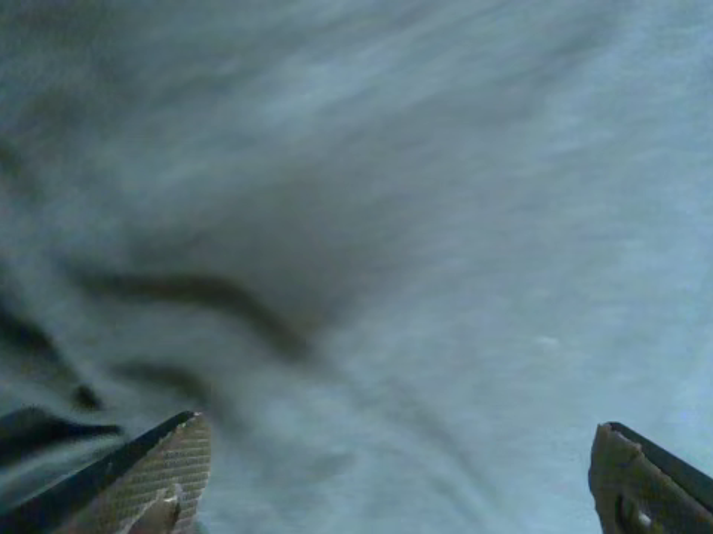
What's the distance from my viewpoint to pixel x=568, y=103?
6.7 in.
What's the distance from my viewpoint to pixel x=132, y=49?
5.4 in.
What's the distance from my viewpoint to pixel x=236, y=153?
6.2 in.
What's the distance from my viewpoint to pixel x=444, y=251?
7.1 in.
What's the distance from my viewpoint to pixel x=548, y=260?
7.4 in.
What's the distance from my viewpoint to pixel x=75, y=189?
5.6 in.
